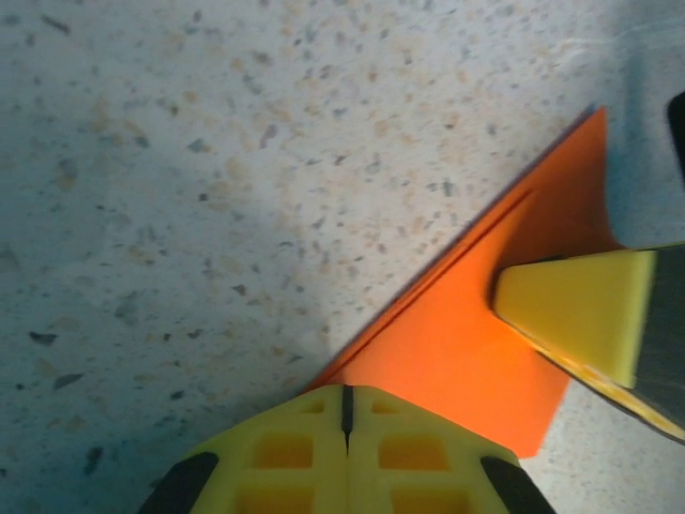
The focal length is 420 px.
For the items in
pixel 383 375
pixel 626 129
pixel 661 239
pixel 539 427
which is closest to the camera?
pixel 383 375

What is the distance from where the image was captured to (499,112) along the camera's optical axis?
0.12 meters

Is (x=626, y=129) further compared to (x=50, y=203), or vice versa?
(x=626, y=129)

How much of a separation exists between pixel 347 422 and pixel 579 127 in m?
0.14

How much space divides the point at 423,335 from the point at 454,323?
0.01 metres

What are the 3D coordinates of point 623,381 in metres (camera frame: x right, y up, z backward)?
(0.069, -0.031, -0.102)

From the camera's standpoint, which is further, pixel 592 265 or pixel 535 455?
pixel 535 455

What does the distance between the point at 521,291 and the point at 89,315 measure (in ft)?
0.36

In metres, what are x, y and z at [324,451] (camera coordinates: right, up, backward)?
(-0.003, -0.031, -0.065)

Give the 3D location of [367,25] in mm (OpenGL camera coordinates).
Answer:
(5, 50, -90)

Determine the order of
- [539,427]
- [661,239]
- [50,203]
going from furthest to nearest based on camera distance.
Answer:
[661,239], [539,427], [50,203]

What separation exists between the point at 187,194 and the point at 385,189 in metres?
0.05

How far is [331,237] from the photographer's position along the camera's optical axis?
91 mm

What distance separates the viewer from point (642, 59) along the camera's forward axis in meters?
0.19

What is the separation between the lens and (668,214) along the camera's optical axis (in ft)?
0.79

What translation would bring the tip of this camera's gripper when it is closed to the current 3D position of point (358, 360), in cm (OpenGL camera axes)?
(0.2, 0.9, -0.7)

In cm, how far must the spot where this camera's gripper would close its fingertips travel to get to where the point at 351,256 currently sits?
3.4

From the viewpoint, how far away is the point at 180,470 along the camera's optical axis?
0.06 metres

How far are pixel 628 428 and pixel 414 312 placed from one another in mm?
217

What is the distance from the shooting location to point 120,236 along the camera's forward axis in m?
0.07

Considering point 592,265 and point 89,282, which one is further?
point 592,265

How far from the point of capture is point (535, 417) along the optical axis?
157mm

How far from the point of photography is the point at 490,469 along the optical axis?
6.0 cm

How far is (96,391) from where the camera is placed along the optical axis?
66mm

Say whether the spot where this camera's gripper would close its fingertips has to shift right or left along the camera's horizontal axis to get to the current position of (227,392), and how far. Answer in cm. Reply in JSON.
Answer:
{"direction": "left", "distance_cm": 2.3}

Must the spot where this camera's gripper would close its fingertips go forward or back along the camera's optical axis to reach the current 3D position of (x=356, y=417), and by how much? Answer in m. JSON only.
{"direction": "back", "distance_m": 0.018}
